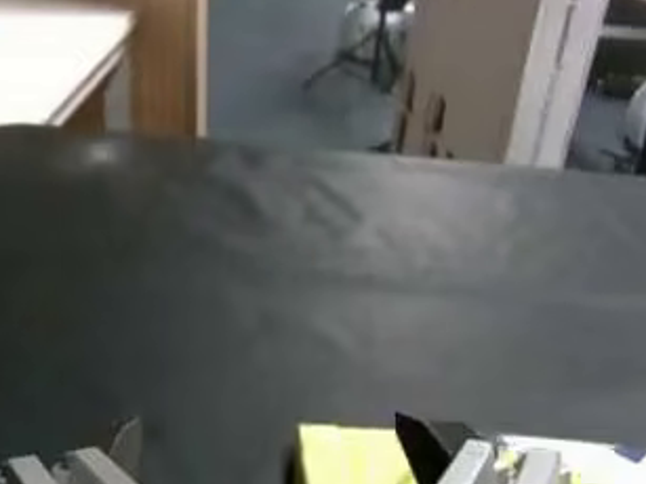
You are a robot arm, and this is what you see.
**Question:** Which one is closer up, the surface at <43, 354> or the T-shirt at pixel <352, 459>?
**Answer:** the T-shirt at pixel <352, 459>

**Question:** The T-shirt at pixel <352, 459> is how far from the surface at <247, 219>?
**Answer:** roughly 232 mm

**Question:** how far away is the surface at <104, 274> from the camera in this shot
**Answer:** roughly 401 mm

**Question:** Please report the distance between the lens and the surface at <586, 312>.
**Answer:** roughly 425 mm

